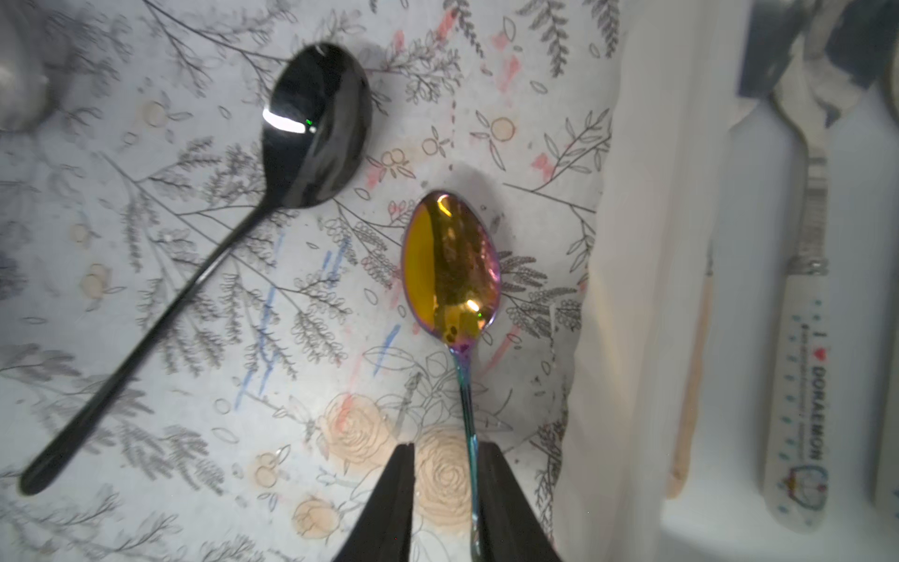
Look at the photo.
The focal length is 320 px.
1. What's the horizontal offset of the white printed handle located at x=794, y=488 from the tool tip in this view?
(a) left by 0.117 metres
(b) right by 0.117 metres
(b) right by 0.117 metres
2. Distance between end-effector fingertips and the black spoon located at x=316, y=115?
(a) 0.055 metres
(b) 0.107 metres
(b) 0.107 metres
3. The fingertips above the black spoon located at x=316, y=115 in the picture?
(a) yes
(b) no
(b) no
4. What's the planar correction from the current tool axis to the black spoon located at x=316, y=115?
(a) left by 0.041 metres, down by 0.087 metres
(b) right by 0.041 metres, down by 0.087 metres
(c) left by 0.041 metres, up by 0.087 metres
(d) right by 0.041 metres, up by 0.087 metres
(c) left by 0.041 metres, up by 0.087 metres
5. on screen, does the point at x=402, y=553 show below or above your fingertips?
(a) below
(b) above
(a) below
